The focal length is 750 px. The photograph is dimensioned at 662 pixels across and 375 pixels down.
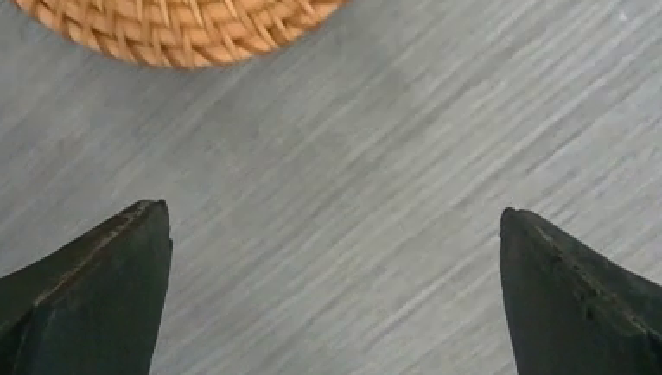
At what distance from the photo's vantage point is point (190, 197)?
0.654ft

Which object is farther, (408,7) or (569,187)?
(569,187)

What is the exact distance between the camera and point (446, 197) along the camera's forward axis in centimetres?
20.3

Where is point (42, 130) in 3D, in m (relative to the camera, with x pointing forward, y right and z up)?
(0.188, -0.073, 0.015)

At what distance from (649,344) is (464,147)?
11.9 cm

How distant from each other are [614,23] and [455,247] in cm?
7.4

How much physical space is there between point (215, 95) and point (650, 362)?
0.131 meters

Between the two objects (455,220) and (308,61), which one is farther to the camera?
(455,220)

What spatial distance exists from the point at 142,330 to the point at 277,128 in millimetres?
71

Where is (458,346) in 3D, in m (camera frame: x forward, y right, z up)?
(0.227, 0.038, -0.047)

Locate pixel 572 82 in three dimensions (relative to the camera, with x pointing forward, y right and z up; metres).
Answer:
(0.189, 0.062, 0.027)

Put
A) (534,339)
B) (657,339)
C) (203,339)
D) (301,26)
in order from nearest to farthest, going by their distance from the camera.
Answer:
(657,339) → (534,339) → (301,26) → (203,339)

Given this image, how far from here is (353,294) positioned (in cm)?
21.7

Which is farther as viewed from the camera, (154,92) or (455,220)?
(455,220)

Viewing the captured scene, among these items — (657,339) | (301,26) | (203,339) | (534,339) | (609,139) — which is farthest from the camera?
(203,339)

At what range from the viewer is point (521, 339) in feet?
0.451

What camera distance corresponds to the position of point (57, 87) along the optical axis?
183mm

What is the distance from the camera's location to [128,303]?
0.418 feet

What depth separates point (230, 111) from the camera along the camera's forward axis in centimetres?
18.9

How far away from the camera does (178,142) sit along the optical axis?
0.192 metres

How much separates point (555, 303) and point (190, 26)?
0.346 ft

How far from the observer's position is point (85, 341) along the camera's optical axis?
0.106 m

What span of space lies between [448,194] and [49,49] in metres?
0.108
